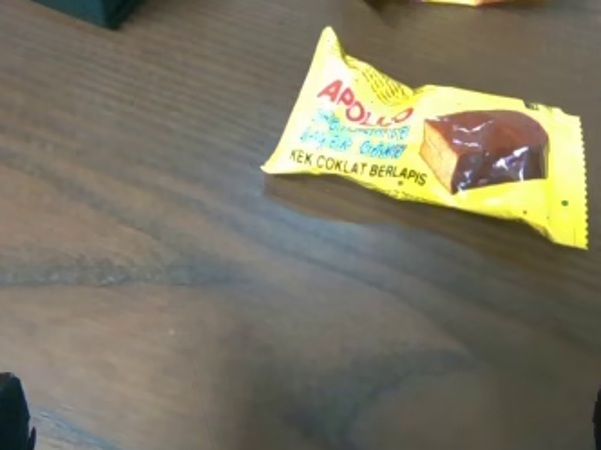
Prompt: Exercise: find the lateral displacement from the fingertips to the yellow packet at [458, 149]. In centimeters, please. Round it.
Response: 5 centimeters to the right.

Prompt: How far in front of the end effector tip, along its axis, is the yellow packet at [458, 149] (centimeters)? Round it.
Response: 11 centimeters.

